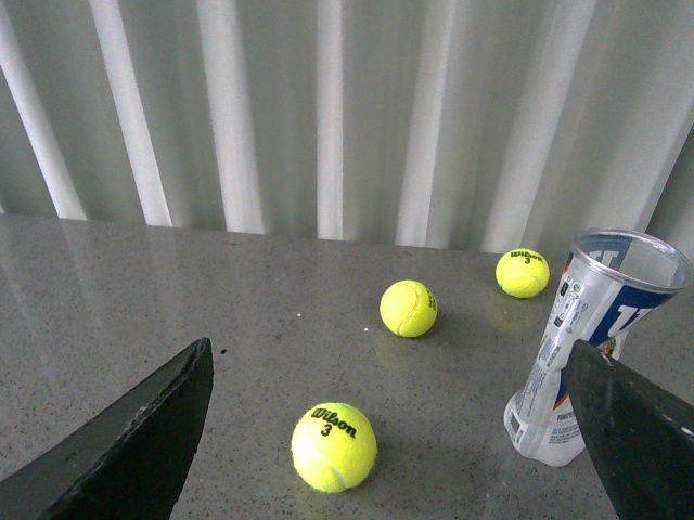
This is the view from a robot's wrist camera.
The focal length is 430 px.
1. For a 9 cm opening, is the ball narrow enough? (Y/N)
Y.
